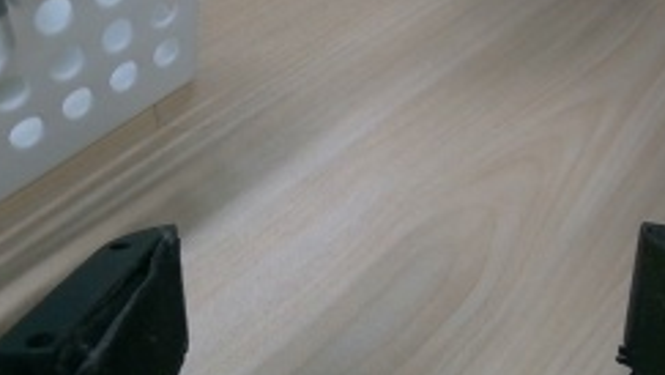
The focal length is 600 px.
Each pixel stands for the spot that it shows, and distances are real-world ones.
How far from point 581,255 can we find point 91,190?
15.0cm

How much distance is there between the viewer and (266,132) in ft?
0.63

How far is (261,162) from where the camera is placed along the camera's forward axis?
0.19 meters

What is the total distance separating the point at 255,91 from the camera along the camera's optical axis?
202 millimetres

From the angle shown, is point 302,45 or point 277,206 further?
point 302,45

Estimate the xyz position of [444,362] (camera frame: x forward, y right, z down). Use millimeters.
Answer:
(159, 31, 48)

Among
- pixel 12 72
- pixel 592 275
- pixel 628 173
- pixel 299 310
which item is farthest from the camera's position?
pixel 628 173

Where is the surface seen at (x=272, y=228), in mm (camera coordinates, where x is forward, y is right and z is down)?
(174, -17, 12)

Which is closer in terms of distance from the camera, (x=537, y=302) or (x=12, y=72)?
(x=12, y=72)

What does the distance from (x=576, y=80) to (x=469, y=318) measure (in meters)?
0.12

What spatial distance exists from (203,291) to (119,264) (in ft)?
0.27

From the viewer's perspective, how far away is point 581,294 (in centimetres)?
17.8

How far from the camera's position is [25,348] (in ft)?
0.20

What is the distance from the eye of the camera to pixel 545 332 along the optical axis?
169mm

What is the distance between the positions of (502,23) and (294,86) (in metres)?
0.10

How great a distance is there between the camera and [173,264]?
9.1 cm

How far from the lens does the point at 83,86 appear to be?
157 mm

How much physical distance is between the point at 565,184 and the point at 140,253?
159mm

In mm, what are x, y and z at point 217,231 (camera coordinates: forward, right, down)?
(170, -32, 13)

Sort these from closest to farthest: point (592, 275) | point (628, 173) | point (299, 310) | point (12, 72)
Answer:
point (12, 72)
point (299, 310)
point (592, 275)
point (628, 173)

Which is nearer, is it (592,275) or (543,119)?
(592,275)

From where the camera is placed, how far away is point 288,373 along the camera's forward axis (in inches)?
5.94

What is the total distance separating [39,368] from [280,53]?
6.57 inches
